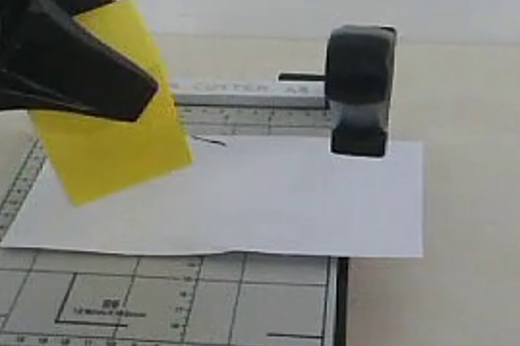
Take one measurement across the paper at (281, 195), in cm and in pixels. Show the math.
Real span ≈ 20.1 cm
Edges: (30, 193), (422, 197)
Span in pixels = √((422 − 30)² + (197 − 193)²) = 392 px
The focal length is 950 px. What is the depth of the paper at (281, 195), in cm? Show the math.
Distance from the camera = focal length × real span ÷ span in pixels = 950 × 20.1 ÷ 392 = 48.7 cm
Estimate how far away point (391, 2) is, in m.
0.669
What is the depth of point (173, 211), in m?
0.477
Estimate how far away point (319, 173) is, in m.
0.496
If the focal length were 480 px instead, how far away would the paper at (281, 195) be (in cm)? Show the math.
Distance from the camera = focal length × real span ÷ span in pixels = 480 × 20.1 ÷ 392 = 24.6 cm
